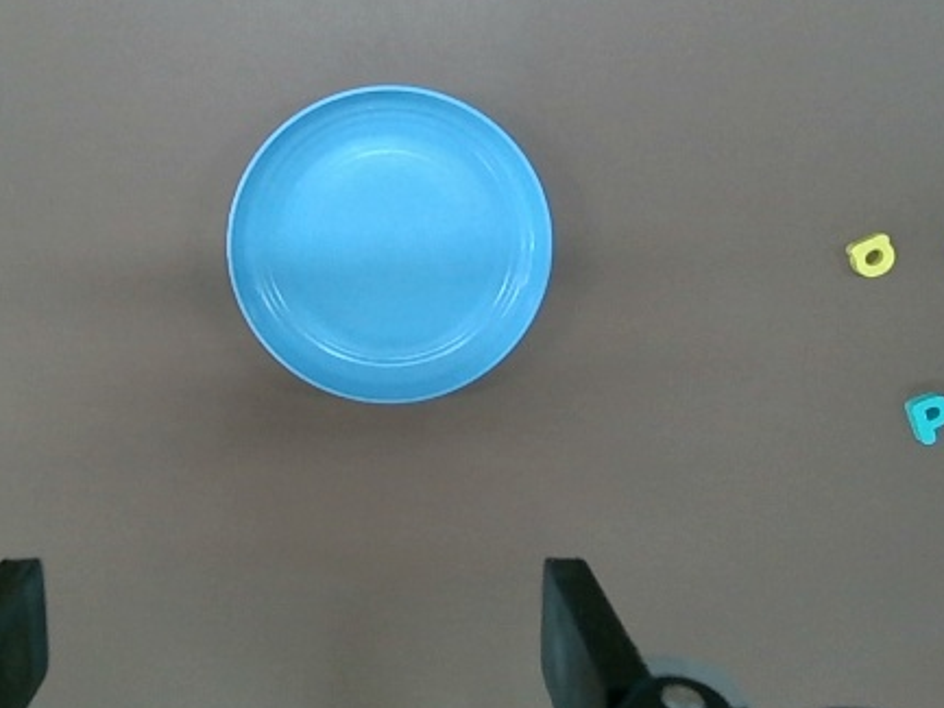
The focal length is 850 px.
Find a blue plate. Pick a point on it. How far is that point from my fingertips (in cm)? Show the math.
Where the fingertips would meet: pixel (296, 577), depth ≈ 16.4 cm
Blue plate: pixel (389, 236), depth ≈ 53.0 cm
Forward = object depth - fingertip depth = 53.0 - 16.4 = 36.6 cm
Right of the fingertips ≈ 3.5 cm
Down from the fingertips ≈ -7.6 cm
Total distance = sqrt(forward^2 + right^2 + down^2) = sqrt(36.6^2 + 3.5^2 + (-7.6)^2) = 37.5 cm
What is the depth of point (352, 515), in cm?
57.6
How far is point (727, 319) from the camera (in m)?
0.54
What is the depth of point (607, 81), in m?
0.52
